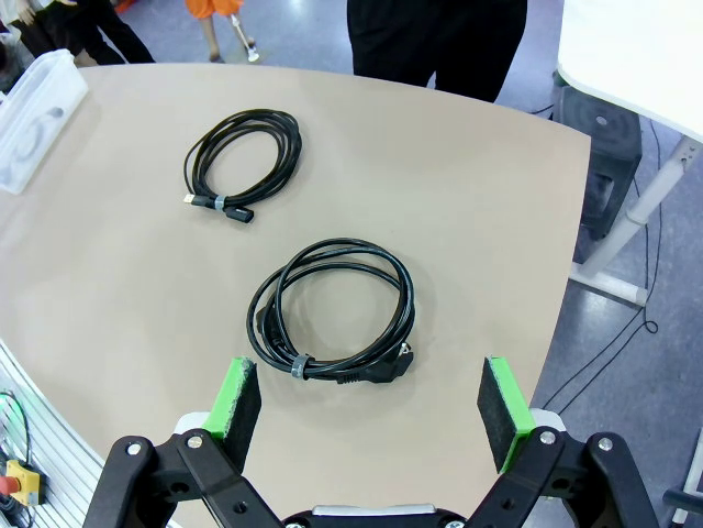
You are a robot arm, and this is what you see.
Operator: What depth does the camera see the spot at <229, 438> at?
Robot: 10.4 centimetres
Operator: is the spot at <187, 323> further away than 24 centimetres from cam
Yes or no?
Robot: yes
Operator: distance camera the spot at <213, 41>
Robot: 183.4 centimetres
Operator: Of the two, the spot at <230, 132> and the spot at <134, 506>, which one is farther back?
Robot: the spot at <230, 132>
